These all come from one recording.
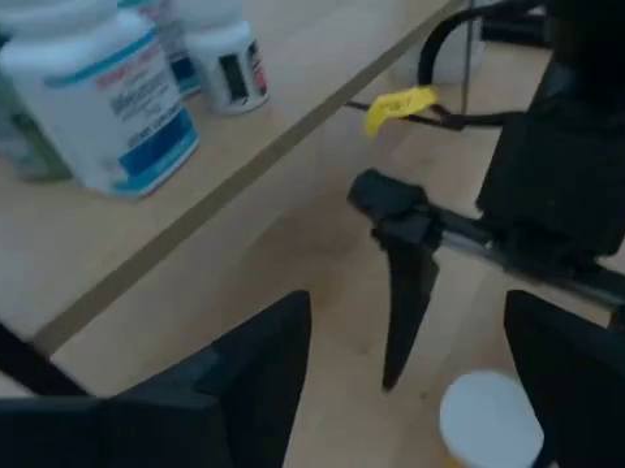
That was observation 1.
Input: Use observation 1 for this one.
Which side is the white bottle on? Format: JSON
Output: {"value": "left"}
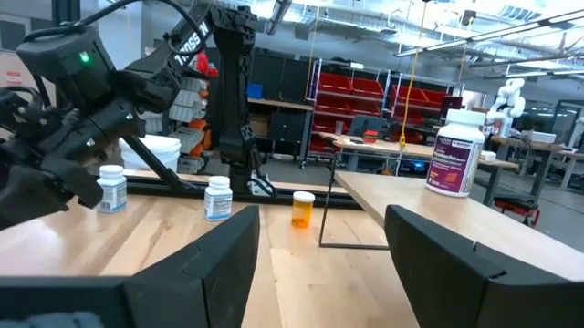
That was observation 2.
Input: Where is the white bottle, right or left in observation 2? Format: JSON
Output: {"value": "right"}
